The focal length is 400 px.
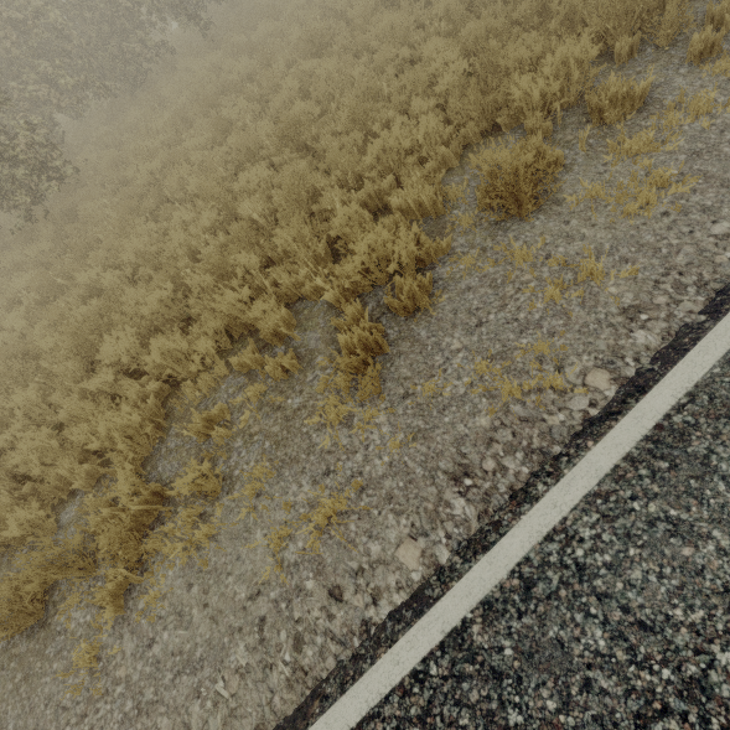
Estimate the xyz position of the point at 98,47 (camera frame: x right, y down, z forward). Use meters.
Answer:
(-8.58, -10.24, 13.05)

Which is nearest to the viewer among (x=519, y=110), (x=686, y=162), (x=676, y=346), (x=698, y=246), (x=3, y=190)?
(x=676, y=346)

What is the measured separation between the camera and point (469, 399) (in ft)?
11.2

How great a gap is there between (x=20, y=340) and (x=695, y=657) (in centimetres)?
964

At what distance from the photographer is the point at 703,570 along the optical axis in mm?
2121

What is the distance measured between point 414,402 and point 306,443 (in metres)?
1.12

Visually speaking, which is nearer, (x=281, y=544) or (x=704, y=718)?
(x=704, y=718)

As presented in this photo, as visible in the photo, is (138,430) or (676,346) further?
(138,430)

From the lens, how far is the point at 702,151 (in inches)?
152

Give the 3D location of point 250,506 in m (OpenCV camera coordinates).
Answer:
(-1.06, 1.31, 3.72)

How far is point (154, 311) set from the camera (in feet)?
19.2

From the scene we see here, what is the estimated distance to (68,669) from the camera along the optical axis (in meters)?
3.56

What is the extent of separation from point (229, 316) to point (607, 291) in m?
4.24

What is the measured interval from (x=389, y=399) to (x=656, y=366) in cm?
214

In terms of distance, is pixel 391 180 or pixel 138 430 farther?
pixel 391 180

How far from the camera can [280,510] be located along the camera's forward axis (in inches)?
141

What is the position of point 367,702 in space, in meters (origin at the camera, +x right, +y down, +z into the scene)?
(0.02, 2.08, 2.45)

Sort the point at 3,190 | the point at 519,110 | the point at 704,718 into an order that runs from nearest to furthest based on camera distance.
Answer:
1. the point at 704,718
2. the point at 519,110
3. the point at 3,190

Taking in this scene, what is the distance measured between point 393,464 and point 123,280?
20.0ft

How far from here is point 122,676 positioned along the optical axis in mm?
3338

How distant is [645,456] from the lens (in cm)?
254

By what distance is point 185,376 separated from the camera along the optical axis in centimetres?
542

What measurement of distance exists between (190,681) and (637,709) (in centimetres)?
303
